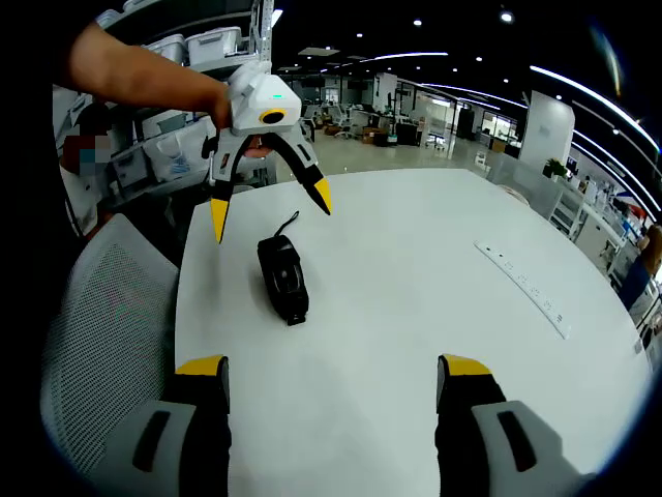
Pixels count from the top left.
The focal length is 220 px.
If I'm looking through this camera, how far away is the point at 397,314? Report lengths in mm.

Estimated at 283mm.

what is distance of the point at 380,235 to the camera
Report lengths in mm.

It's roughly 420mm from the lens.

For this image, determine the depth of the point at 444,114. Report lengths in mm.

I'd say 4406mm.

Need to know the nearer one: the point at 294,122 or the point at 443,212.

The nearer one is the point at 294,122.

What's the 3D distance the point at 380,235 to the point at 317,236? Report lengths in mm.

122mm or so.

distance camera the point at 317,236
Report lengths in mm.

Estimated at 409mm.

